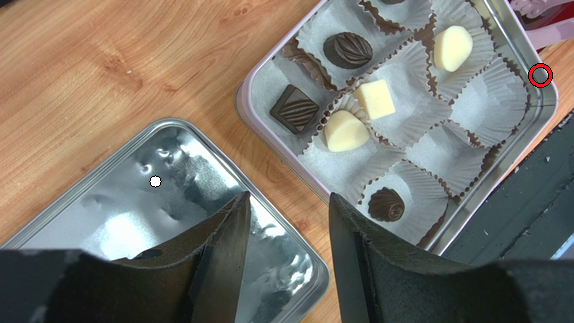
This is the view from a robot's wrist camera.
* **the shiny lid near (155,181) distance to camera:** 20.1 centimetres
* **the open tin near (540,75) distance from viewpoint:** 22.3 centimetres
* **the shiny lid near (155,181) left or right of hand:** left
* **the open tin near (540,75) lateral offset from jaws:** 19.2 centimetres to the right
